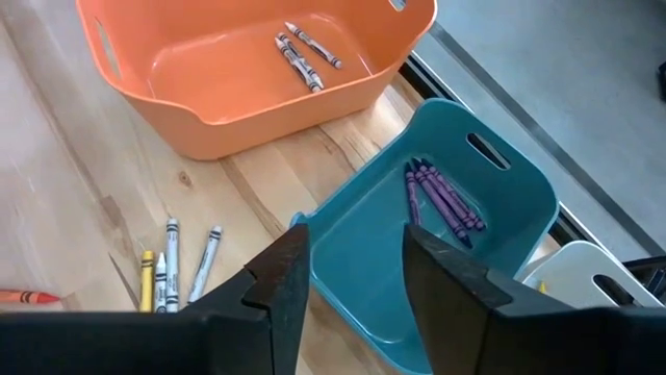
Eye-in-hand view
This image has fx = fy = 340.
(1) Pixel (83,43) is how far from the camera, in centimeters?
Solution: About 36.7 cm.
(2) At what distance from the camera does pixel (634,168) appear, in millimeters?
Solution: Close to 1516 mm.
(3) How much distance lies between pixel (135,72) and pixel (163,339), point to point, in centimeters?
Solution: I get 35.9 cm.
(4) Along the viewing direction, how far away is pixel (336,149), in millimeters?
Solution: Its depth is about 357 mm.
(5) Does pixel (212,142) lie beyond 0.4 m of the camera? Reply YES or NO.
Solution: NO.
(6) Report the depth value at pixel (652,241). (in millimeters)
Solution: It's 1369 mm away.
